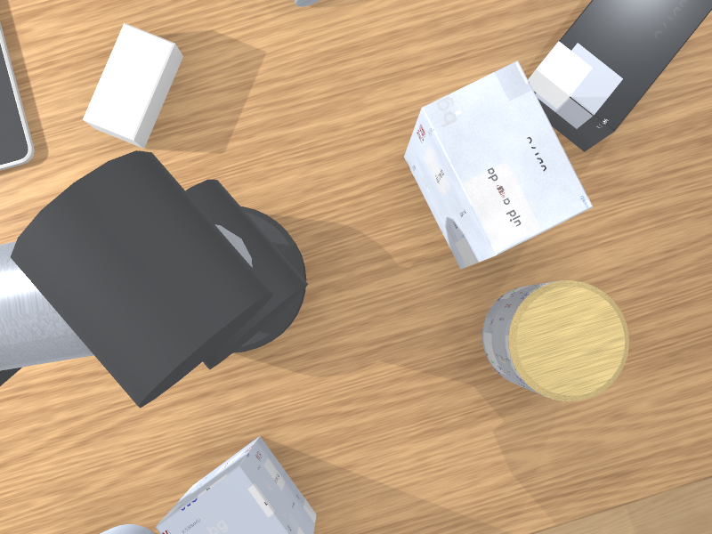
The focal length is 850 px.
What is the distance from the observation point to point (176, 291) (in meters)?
0.347

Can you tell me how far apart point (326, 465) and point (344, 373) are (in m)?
0.068

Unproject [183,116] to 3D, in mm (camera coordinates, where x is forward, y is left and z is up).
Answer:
(630, 128, 112)

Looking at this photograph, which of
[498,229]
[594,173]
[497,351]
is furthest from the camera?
[594,173]

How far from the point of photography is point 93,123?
0.596m

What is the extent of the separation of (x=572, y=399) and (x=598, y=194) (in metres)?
0.184

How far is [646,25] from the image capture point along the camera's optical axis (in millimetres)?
563

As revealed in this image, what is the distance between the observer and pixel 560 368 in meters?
0.513

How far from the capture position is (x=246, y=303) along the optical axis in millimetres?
359

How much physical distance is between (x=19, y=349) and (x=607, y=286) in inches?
16.38

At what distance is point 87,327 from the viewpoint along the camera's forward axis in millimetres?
356

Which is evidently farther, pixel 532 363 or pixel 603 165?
pixel 603 165

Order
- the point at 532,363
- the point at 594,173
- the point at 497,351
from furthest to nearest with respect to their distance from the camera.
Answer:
the point at 594,173 > the point at 497,351 > the point at 532,363

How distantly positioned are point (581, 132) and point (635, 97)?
0.164 ft

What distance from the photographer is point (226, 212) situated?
497 mm

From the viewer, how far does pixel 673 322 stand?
0.625m

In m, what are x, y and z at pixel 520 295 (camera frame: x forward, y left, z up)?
(0.549, -0.106, -0.018)

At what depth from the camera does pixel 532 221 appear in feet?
1.559

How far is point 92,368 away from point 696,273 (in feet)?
1.478

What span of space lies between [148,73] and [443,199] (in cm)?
22.9

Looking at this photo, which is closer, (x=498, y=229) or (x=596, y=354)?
(x=498, y=229)

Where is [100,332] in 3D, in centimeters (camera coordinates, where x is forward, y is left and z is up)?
(35.2, 10.6, -2.7)
